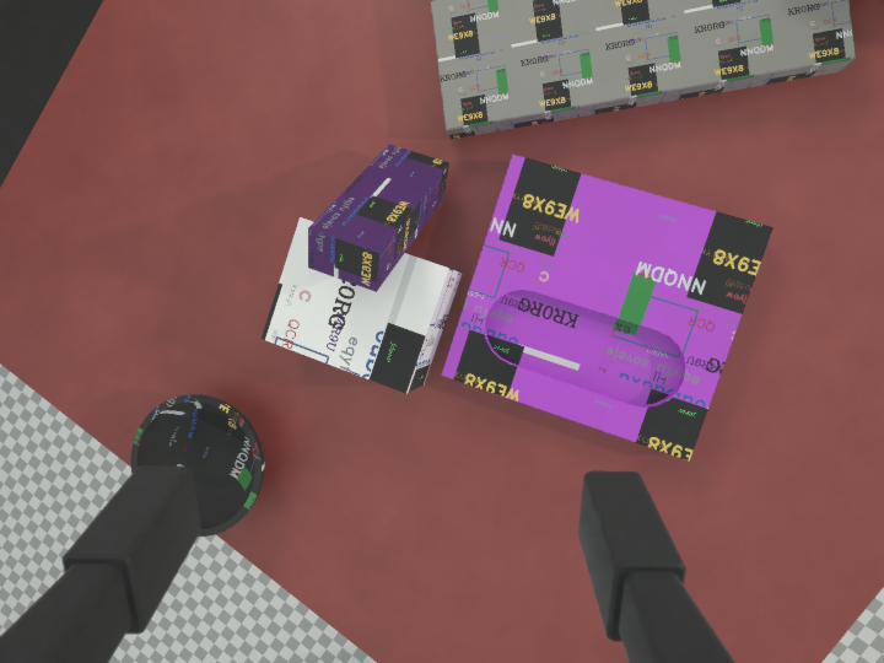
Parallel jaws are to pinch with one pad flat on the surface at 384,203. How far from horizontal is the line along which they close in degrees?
40
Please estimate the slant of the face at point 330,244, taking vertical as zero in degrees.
51
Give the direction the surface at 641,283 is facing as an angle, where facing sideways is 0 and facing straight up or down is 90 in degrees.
90
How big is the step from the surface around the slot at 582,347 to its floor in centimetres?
1.1
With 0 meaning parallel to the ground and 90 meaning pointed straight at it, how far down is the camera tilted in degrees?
79
